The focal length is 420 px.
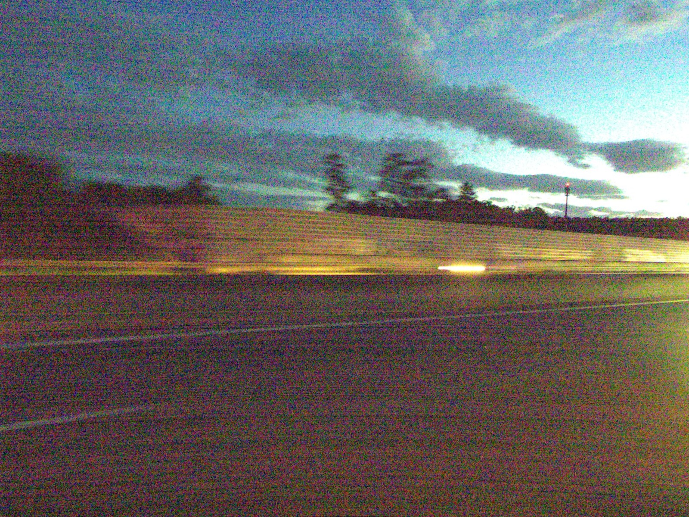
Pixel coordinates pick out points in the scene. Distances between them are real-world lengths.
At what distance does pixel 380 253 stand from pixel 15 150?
3070 centimetres

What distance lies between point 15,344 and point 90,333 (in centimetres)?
119

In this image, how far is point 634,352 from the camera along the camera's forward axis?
22.9 feet

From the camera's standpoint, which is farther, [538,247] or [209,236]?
[538,247]

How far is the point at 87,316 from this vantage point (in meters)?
8.01

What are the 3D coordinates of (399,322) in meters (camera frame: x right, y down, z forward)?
(1.25, 1.38, 9.51)

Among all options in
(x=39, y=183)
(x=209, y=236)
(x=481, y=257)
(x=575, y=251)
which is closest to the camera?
(x=209, y=236)

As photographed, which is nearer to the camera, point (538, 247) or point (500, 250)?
point (500, 250)

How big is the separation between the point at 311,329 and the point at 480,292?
6.76 meters

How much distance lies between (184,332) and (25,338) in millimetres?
2409

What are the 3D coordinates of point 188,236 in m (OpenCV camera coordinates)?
(-10.30, -1.40, 28.44)

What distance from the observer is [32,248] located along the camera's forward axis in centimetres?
2610

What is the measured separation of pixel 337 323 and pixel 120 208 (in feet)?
85.6

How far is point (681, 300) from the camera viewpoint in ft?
53.7

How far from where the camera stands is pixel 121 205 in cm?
2978

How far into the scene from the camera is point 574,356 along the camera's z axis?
660 cm

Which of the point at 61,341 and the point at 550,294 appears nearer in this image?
the point at 61,341

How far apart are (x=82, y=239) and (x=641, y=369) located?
100.0 ft

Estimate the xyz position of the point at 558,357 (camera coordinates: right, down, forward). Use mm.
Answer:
(3273, 1457, 6371)

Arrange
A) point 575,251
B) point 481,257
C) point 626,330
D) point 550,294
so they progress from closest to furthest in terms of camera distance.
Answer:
point 626,330
point 550,294
point 481,257
point 575,251

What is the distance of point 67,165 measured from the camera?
35.7 m

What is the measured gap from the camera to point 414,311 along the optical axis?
11623 millimetres

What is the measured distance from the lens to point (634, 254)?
54.0m
